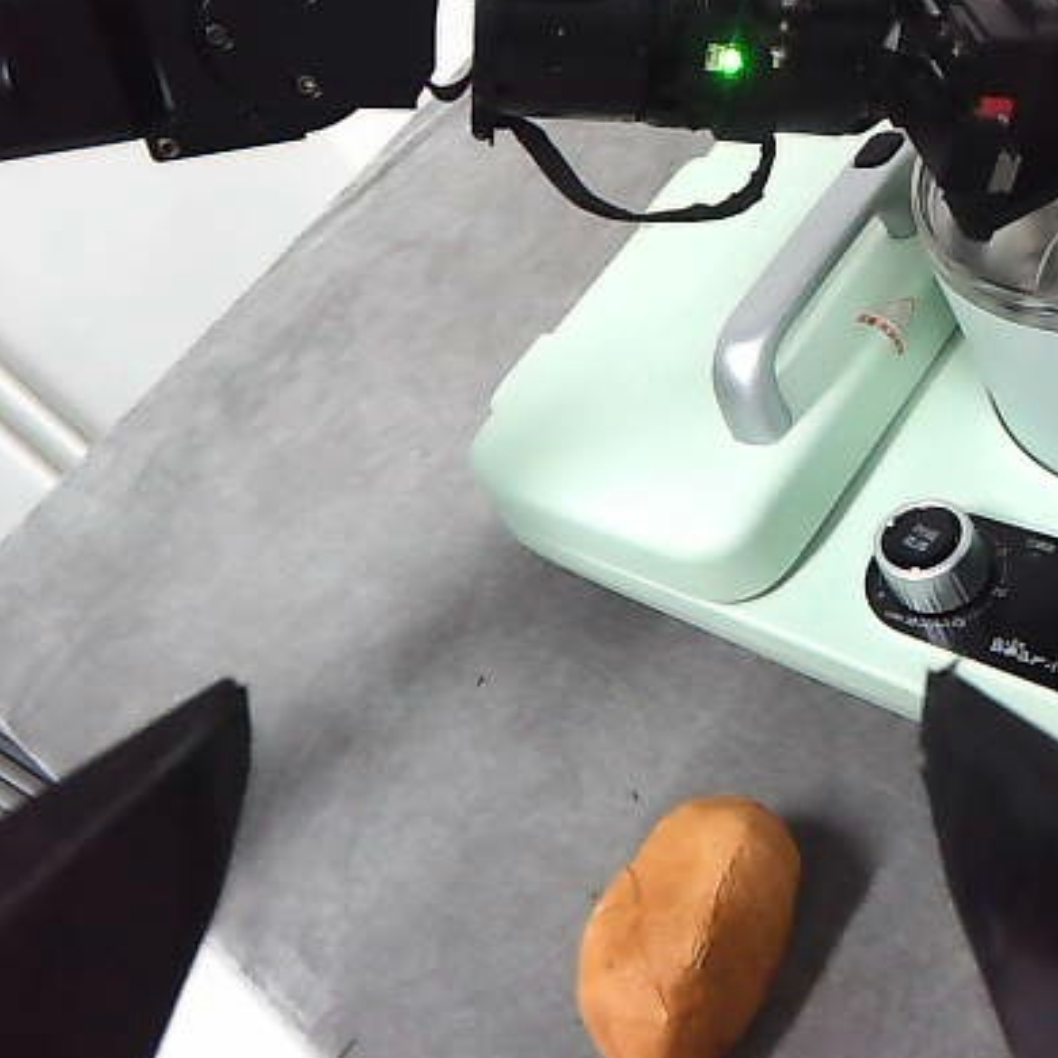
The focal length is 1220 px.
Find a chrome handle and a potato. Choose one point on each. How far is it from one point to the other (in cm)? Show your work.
Chrome handle: at (744, 364), depth ≈ 43.0 cm
Potato: at (684, 939), depth ≈ 37.6 cm
Difference in the image plane ≈ 18.1 cm
Depth difference = 43.0 - 37.6 = 5.4 cm
Straight-line distance = √(difference in the image plane² + depth difference²) = √(18.1² + 5.4²) = 18.9 cm
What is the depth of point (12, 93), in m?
0.297
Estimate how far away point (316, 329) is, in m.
0.869
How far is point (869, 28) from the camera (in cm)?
31.8
